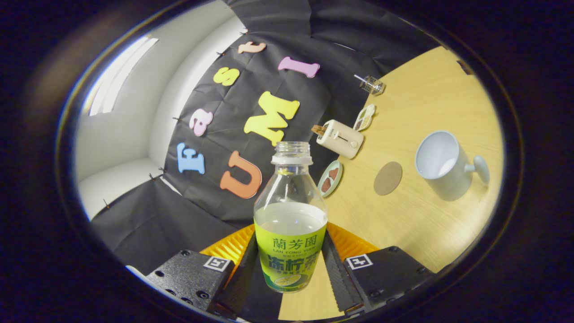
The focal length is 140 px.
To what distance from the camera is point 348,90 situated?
2.562 feet

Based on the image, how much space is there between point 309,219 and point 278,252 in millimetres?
40

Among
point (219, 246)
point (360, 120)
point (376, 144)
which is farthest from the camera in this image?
point (360, 120)

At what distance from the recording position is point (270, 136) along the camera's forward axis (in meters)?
0.896

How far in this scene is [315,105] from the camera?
823 millimetres

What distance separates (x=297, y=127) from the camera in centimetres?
86.7

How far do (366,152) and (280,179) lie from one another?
54.4 cm

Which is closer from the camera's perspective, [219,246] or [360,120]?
[219,246]

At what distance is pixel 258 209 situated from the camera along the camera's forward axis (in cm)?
10.1

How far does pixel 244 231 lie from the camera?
111 millimetres

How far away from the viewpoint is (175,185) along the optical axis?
3.205 ft

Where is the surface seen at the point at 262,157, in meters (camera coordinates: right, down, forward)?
(-0.185, -0.052, 0.913)

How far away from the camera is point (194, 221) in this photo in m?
0.754

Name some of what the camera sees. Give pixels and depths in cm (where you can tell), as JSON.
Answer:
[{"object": "uncapped juice bottle", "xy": [290, 233], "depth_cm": 8.8}, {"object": "coaster", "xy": [388, 177], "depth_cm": 33.5}, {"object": "table", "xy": [403, 224], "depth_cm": 19.7}, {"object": "mug", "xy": [441, 164]}]

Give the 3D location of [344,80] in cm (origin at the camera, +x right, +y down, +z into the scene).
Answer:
(36.3, -64.7, 77.1)

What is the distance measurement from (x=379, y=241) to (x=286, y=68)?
3.775ft

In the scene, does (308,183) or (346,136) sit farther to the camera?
(346,136)

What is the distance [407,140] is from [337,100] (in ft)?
2.091
